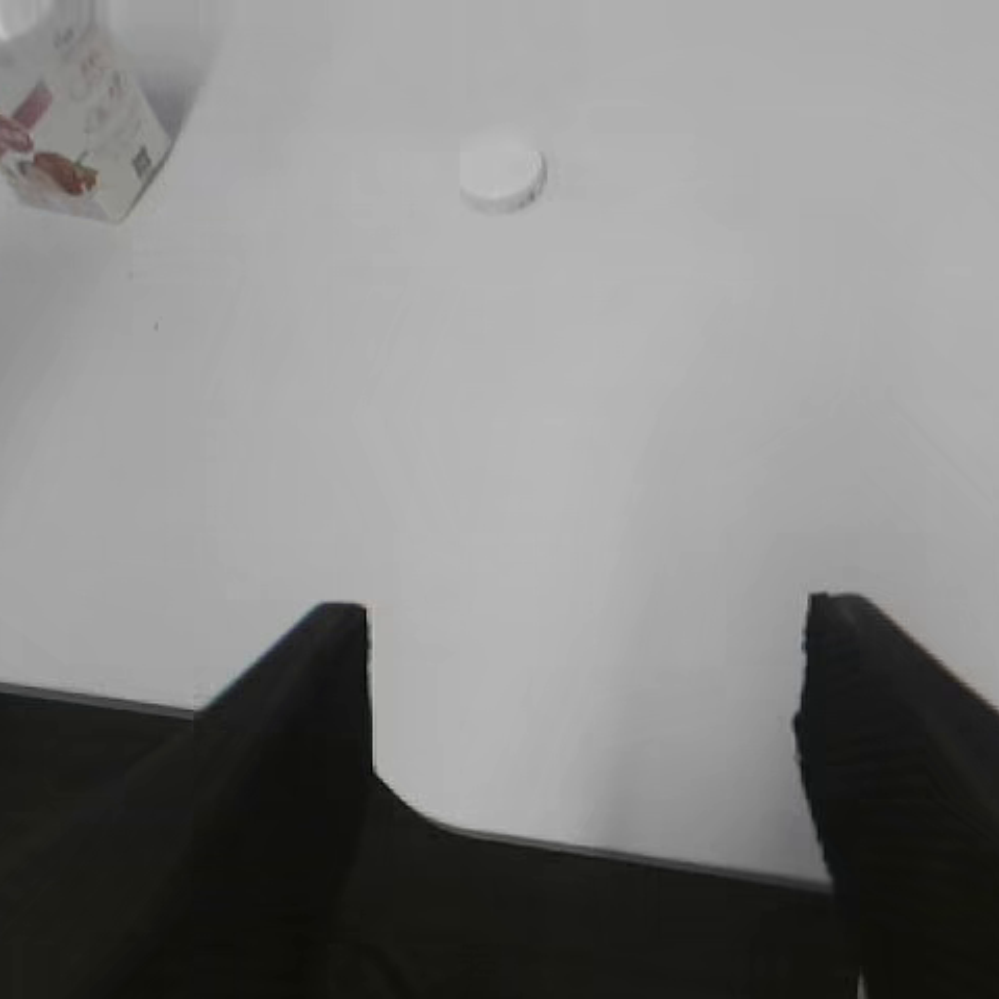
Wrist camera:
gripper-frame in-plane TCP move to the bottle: 20.3 cm left / 4.3 cm up
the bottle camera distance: 39.4 cm
